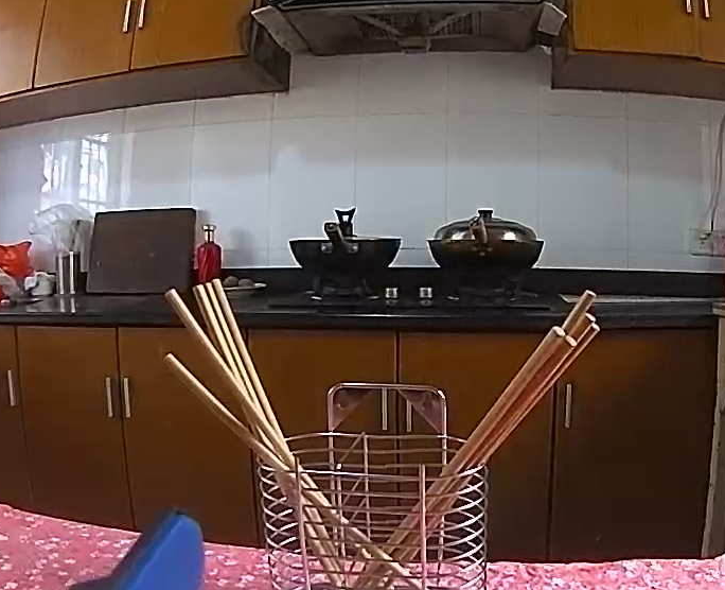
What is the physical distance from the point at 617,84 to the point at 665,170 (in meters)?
0.33

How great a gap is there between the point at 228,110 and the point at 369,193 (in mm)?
592

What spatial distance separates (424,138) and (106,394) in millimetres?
1241

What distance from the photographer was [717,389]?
134.6cm

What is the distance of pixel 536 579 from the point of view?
0.47m

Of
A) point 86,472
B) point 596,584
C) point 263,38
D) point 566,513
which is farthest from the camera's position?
point 263,38

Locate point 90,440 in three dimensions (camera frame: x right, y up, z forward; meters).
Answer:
(-0.773, -0.389, 1.683)

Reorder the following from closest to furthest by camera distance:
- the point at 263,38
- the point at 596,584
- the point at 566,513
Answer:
the point at 596,584
the point at 566,513
the point at 263,38

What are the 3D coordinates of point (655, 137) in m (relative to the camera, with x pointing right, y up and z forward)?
(0.940, 0.531, 1.939)

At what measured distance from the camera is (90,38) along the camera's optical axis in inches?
73.47

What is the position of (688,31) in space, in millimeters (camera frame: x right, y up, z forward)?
(881, 761, 1559)

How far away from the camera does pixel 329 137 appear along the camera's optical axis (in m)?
2.12

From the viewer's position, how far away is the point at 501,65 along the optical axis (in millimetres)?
2018

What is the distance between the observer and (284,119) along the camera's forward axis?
84.50 inches

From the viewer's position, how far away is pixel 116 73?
1854 millimetres

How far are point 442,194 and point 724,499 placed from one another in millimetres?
1248

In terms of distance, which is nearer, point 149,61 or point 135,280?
point 149,61

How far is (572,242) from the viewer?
2.00 metres

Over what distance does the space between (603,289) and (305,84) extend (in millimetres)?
1198

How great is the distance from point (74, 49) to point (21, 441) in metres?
1.22

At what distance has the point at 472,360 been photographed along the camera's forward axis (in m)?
1.50

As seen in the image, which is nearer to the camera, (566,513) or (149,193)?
(566,513)

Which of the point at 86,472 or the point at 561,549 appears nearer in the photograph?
the point at 561,549
